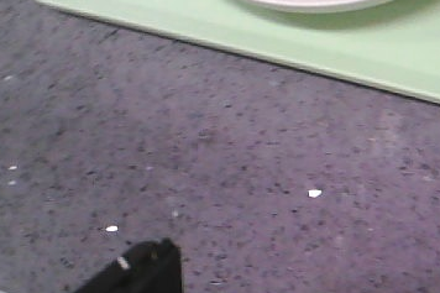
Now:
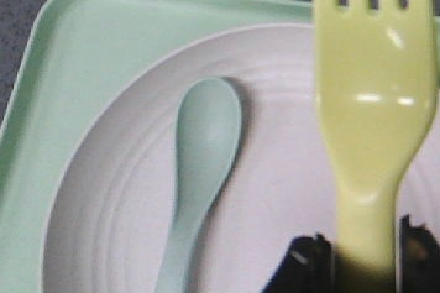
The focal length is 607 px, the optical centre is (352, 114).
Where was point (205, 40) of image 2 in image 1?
out of view
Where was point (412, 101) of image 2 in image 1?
out of view
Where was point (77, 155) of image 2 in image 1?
out of view
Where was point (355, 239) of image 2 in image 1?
moved
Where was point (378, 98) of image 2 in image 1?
out of view
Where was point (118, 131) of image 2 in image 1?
out of view
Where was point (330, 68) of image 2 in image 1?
out of view
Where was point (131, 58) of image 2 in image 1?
out of view
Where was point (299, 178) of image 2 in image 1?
out of view
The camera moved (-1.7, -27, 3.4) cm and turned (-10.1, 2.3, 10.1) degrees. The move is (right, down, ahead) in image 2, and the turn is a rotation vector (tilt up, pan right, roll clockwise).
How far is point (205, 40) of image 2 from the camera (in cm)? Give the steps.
Same point in image 1: out of view, so can't triangulate
Depth by eye ~ 32.2 cm
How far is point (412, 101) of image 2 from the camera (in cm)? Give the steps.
Same point in image 1: out of view, so can't triangulate
Depth by eye ~ 11.4 cm
